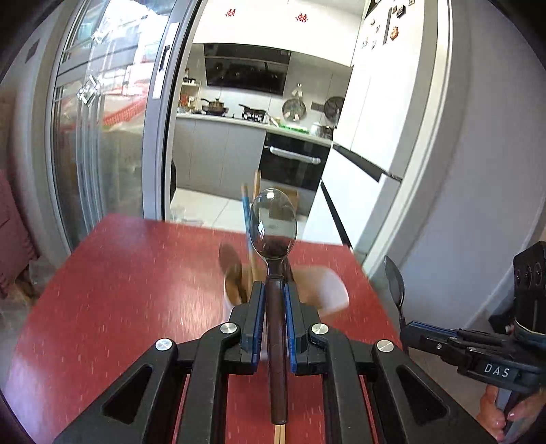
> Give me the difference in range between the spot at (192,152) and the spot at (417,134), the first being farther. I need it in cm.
137.7 cm.
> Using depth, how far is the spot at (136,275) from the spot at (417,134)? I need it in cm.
78.6 cm.
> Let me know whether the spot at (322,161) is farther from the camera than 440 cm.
No.
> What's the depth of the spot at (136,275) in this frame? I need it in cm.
35.2 cm.
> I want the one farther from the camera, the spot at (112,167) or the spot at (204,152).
The spot at (204,152).
